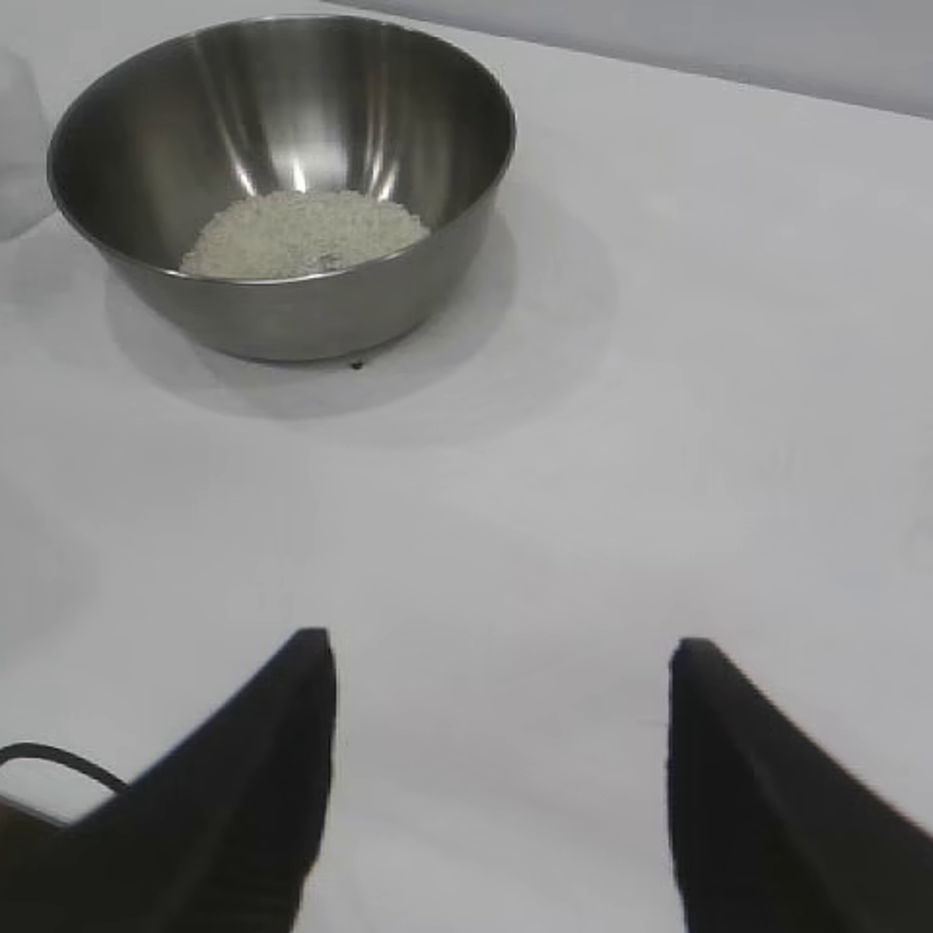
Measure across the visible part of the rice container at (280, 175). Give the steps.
Real span ~ 19.1 cm
Opposite edges: (69, 107), (480, 244)
Apparent span = sqrt((480 - 69)**2 + (244 - 107)**2) = 433 px
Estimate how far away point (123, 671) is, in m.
0.369
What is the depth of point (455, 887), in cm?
32.3
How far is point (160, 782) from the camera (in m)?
0.085
